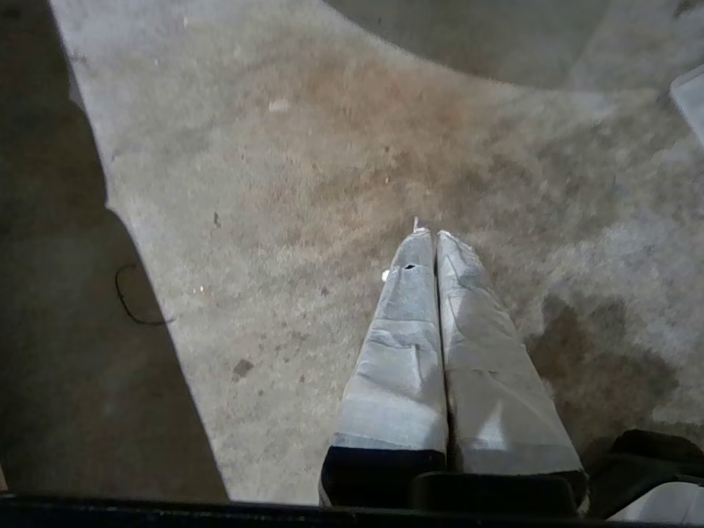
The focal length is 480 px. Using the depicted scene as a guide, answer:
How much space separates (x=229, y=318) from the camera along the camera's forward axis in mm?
613

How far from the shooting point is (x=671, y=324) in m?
0.594

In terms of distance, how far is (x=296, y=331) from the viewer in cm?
60.9

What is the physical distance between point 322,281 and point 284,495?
0.267 metres

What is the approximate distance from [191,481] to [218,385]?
119mm

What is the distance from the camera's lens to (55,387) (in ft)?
1.998

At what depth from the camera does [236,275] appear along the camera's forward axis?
0.620 m

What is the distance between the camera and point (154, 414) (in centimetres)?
60.2

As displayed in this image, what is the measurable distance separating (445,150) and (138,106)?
16.17 inches

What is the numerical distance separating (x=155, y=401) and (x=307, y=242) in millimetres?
272

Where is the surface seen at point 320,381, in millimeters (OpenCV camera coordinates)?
(-39, 149, 600)

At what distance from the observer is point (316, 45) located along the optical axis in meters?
0.656

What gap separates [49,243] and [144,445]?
0.283 meters

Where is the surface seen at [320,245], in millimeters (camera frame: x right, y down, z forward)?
(-39, -23, 621)

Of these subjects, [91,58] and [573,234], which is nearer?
[573,234]

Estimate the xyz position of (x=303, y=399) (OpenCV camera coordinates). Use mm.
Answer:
(-60, 170, 599)

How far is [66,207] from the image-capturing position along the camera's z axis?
63.7 cm

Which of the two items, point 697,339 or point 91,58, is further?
point 91,58

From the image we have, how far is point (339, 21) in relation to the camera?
66.0 cm

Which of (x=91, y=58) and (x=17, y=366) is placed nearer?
(x=17, y=366)

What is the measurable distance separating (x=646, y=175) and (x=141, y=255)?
2.223 ft
